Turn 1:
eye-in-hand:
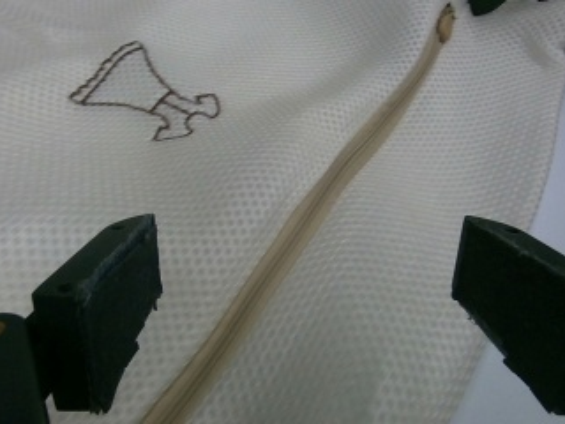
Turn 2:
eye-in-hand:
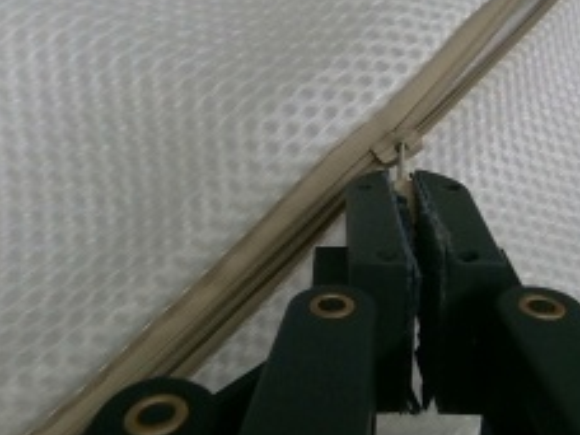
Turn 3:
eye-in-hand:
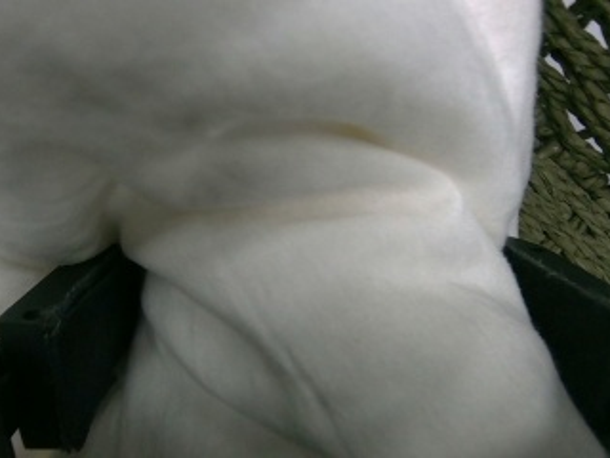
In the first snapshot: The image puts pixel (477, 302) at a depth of 3.7 inches.
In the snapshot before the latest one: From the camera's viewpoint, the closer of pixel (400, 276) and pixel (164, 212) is pixel (400, 276).
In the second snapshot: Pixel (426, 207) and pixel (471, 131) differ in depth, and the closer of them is pixel (426, 207).
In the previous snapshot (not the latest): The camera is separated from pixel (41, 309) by 4.0 inches.
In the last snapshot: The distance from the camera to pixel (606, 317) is 2.8 inches.
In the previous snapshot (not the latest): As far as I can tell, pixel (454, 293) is 2.9 inches from the camera.
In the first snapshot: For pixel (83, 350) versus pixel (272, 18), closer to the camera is pixel (83, 350).
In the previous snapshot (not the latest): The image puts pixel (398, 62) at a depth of 4.8 inches.
